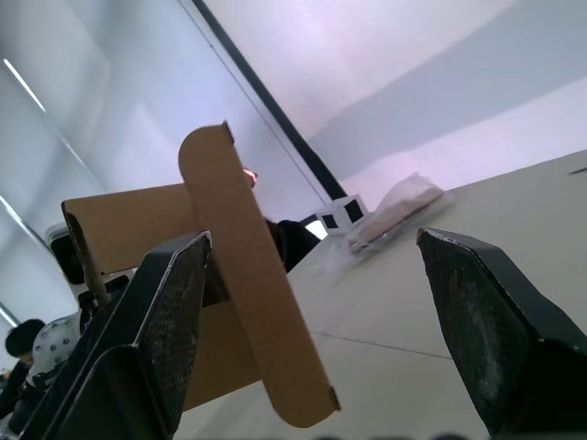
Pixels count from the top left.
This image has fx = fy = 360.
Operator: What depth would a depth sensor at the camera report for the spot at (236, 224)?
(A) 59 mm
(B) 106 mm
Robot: B
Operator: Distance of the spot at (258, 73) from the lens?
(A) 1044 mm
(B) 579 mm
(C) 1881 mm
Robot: A
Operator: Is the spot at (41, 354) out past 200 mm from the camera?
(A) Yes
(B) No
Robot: A
